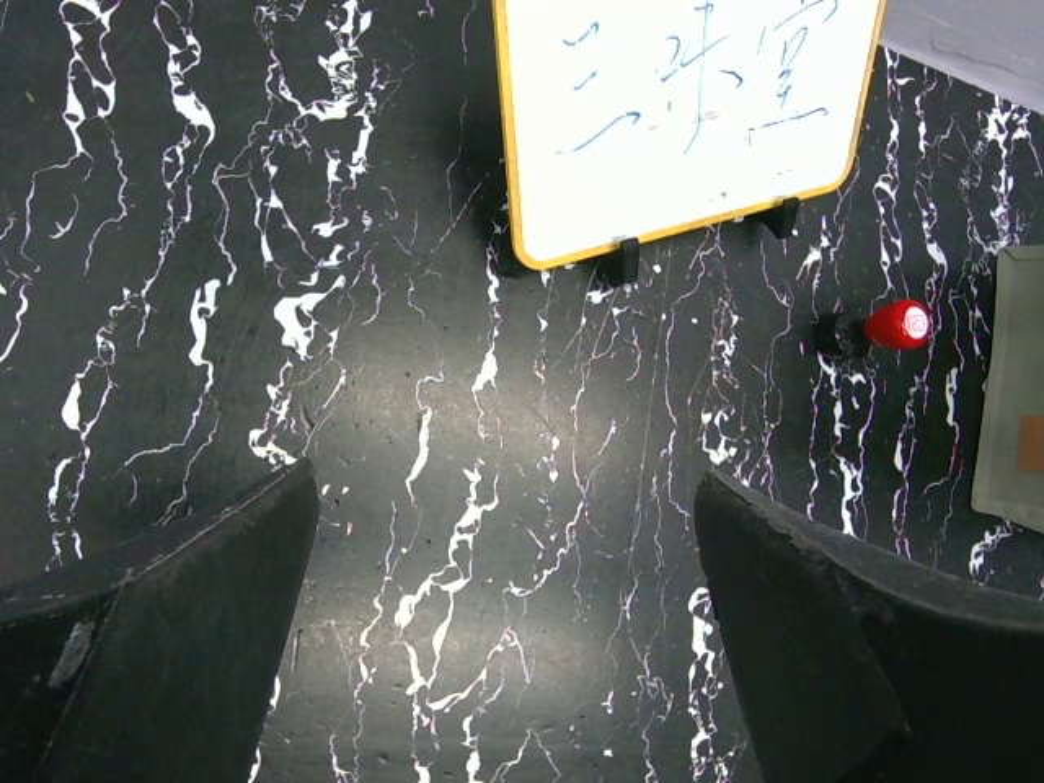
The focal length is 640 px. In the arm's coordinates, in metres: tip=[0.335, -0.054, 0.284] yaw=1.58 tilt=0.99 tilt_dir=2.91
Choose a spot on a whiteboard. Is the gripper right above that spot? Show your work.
Whiteboard: at (661, 118)
Spot straight below the gripper: (365, 459)
Error right in the image ≈ 0.170 m
Error up in the image ≈ 0.214 m
Image right, in the arm's axes = (cos(yaw), sin(yaw)) = (cos(1.58), sin(1.58)) = (-0.009, 1.000)
Image up, in the arm's axes = (-sin(yaw), cos(yaw)) = (-1.000, -0.009)
Move = error right · image right + error up · image up = 0.170 · (-0.009, 1.000) + 0.214 · (-1.000, -0.009) = (-0.216, 0.168) m
New position = tip + move = (0.335, -0.054) + (-0.216, 0.168) = (0.119, 0.114) m
Length of the move = √((-0.216)² + 0.168²) = 0.274 m
Lined up (within 0.02 m)? 0.274 ≥ 0.02, so no
